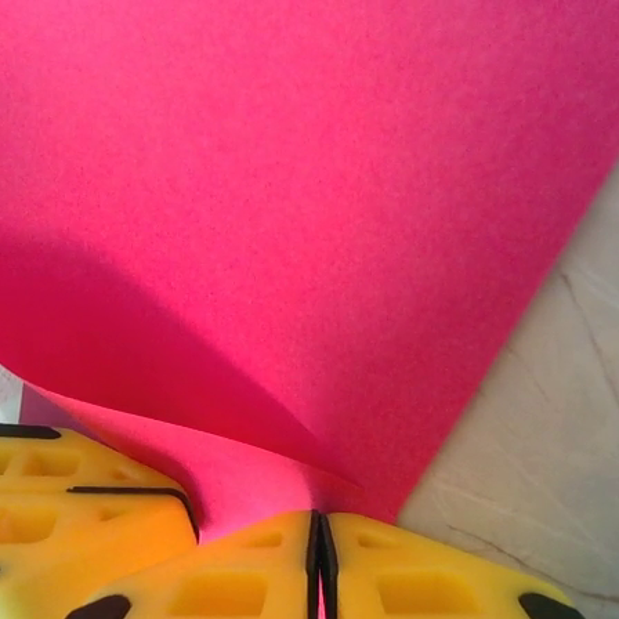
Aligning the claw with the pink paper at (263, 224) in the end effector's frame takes 1 cm left and 5 cm up.
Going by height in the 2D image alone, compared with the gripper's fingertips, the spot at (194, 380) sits higher.
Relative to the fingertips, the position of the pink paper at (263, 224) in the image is higher.
